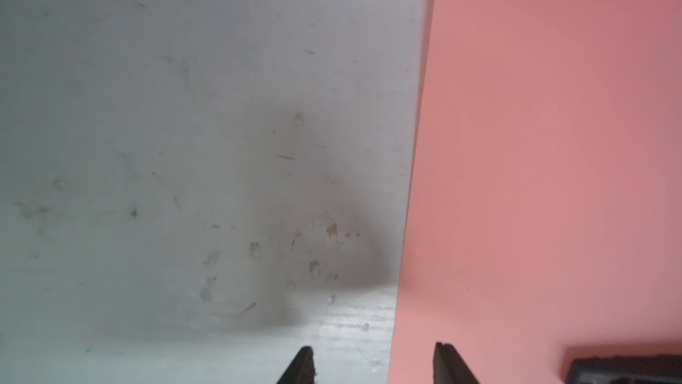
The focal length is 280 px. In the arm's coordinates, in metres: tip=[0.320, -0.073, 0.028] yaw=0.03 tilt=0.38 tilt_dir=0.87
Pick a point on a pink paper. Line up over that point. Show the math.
Pink paper: pixel (597, 222)
Spot straight below the gripper: (366, 320)
Error right in the image ~ 0.099 m
Error up in the image ~ 0.035 m
Image right, in the arm's axes = (cos(yaw), sin(yaw)) = (cos(0.03), sin(0.03)) = (1.000, 0.030)
Image up, in the arm's axes = (-sin(yaw), cos(yaw)) = (-0.030, 1.000)
Move = error right * image right + error up * image up = 0.099 * (1.000, 0.030) + 0.035 * (-0.030, 1.000) = (0.098, 0.038) m
Goal = tip + move = (0.320, -0.073) + (0.098, 0.038) = (0.418, -0.035) m
Length of the move = sqrt(0.098**2 + 0.038**2) = 0.105 m
Already lined up (within 0.02 m)? 0.105 >= 0.02, so no
